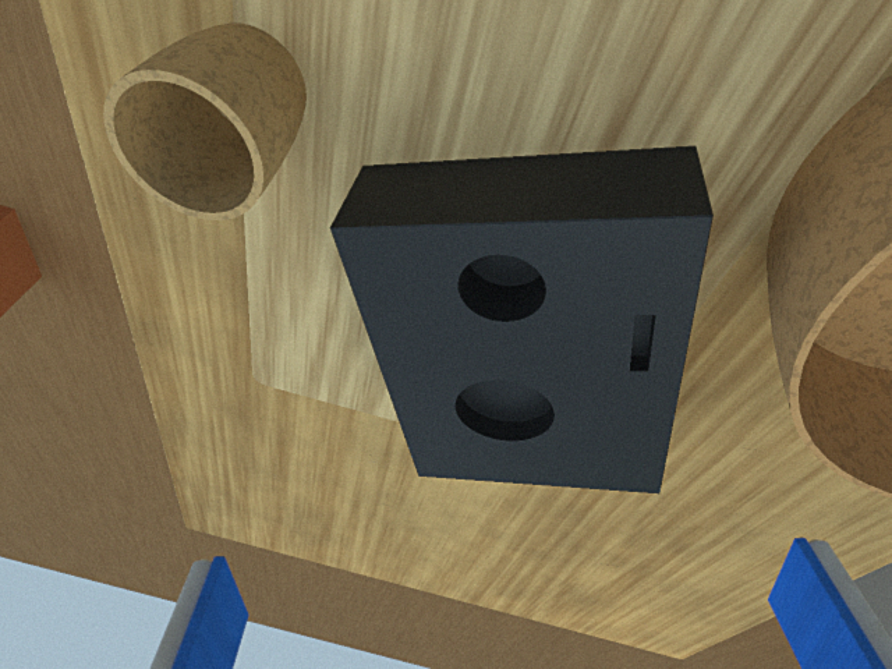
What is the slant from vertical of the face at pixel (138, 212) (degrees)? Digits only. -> 90
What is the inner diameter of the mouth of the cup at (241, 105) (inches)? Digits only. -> 2
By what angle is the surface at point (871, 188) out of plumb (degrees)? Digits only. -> 3
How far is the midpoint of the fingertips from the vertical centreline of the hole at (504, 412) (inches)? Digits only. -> 4
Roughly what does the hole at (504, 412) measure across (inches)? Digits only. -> 2
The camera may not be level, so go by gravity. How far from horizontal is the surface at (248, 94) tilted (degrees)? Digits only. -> 89
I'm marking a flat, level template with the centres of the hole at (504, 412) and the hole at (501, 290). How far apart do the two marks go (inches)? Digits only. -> 3
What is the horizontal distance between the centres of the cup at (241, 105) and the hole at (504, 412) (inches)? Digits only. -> 7
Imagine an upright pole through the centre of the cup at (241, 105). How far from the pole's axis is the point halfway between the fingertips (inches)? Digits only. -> 5
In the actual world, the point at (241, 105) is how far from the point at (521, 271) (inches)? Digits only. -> 5
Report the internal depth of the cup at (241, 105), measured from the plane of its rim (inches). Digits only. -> 2
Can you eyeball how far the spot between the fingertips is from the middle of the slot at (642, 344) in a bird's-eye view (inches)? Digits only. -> 3
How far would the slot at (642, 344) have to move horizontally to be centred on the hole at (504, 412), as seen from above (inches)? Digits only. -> 3
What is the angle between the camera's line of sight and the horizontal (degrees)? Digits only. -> 43
